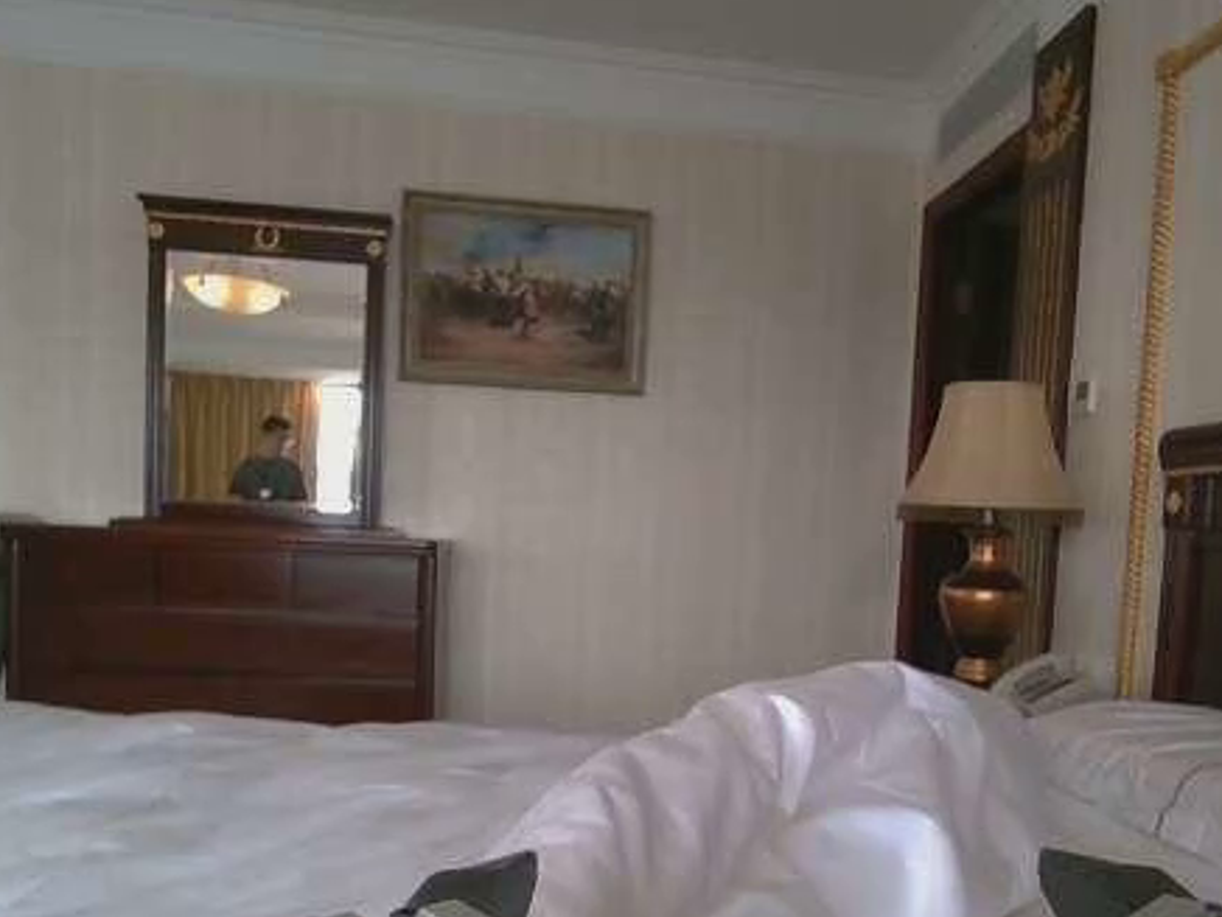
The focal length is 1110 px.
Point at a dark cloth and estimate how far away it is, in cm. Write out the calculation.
Location: (267, 478)
Endpoints: (234, 479), (304, 479)
Span in the image = 304 - 234 = 70 px
Physical span ~ 21.5 cm
Distance from the camera = focal length * physical span / span in the image = 1110 * 21.5 / 70 = 340.9 cm
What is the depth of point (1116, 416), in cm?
247.7
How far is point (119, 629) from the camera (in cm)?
305.5
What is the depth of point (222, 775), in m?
1.320
